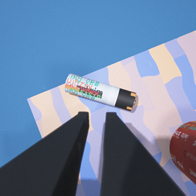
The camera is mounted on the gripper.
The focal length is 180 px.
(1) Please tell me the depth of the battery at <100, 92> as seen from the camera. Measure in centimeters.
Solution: 16.2
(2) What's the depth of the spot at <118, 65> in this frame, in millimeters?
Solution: 180
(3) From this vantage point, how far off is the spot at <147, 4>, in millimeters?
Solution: 181
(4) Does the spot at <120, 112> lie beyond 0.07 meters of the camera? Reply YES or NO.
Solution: YES
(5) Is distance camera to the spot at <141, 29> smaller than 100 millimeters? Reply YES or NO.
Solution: NO
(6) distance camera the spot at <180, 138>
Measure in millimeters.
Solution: 149
